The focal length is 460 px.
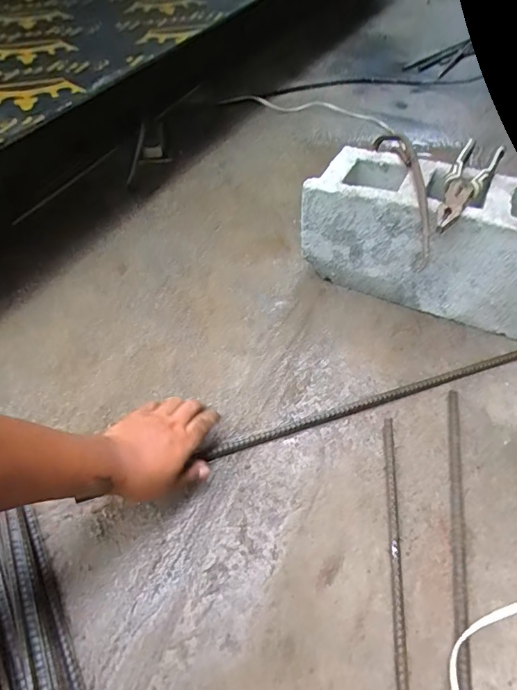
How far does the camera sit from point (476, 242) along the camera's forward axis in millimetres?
617

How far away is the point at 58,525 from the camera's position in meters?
0.536

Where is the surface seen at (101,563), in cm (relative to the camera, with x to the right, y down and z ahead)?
(-17.5, 24.2, 51.3)

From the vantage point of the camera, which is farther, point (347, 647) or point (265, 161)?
point (265, 161)

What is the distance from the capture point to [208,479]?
22.49 inches

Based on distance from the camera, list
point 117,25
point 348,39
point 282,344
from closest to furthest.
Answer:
point 282,344
point 117,25
point 348,39

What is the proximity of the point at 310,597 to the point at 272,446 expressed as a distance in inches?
6.95

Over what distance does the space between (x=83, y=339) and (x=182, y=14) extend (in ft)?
2.279

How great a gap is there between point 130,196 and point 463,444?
854 millimetres

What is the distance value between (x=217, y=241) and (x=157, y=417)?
17.13 inches

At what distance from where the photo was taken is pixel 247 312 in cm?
75.1

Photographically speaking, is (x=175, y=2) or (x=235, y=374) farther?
(x=175, y=2)

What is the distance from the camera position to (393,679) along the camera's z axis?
0.442 m

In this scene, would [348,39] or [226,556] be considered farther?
[348,39]

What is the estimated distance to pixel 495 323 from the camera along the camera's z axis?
700 mm

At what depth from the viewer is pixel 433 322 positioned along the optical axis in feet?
2.430

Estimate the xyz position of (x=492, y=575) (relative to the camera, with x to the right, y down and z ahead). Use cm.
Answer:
(25.1, 24.7, 50.2)

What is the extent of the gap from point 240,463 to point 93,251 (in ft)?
1.651

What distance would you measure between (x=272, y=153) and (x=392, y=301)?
52.1 centimetres

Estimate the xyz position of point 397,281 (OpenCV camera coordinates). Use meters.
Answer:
(0.215, -0.099, 0.721)

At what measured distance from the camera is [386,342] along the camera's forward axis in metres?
0.710

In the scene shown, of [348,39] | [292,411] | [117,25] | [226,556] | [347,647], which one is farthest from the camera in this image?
[348,39]

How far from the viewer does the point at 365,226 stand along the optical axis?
67.2 centimetres
